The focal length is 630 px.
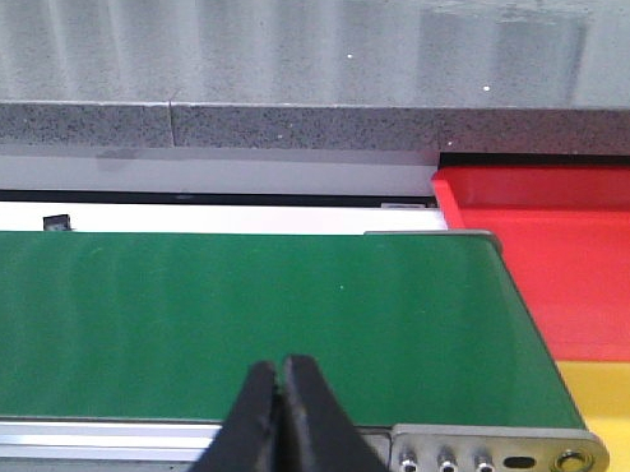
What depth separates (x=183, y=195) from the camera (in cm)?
56.7

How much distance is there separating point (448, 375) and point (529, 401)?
32 millimetres

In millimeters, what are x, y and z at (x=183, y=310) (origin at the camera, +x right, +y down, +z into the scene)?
(-65, 37, 305)

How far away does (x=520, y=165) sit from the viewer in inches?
21.11

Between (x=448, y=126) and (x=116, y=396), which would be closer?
(x=116, y=396)

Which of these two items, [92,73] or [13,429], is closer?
[13,429]

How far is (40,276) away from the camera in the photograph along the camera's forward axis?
0.329m

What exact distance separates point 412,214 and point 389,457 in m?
0.326

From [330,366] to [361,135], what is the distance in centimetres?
28.1

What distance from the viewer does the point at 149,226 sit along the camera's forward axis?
522 millimetres

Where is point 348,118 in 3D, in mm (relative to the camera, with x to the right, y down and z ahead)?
(27, -95, 508)

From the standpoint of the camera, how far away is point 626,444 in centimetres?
32.6

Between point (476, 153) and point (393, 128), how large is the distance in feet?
0.263

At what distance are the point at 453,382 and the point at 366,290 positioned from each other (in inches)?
2.90

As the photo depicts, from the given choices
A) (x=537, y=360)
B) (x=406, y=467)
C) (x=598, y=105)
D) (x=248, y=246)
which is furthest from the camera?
(x=598, y=105)

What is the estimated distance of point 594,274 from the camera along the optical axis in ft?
1.538

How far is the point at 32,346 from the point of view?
0.279 metres

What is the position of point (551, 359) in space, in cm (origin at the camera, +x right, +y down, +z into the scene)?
(10.2, 5.3, 28.0)

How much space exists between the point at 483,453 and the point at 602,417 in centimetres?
13.2

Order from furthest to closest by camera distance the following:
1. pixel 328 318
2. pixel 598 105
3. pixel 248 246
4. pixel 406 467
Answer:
pixel 598 105
pixel 248 246
pixel 328 318
pixel 406 467

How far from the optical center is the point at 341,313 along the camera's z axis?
30.5cm

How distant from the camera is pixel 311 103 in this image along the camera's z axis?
510 mm

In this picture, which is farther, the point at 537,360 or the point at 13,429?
the point at 537,360
